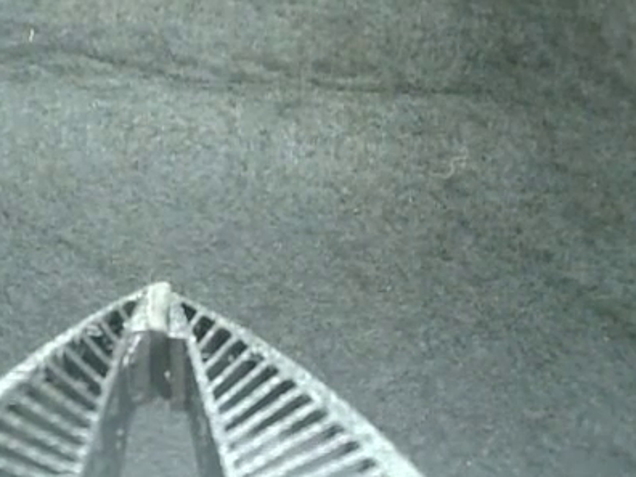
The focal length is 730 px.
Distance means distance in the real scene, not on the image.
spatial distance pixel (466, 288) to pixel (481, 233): 15 mm
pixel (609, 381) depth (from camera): 181 mm
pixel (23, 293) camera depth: 159 mm
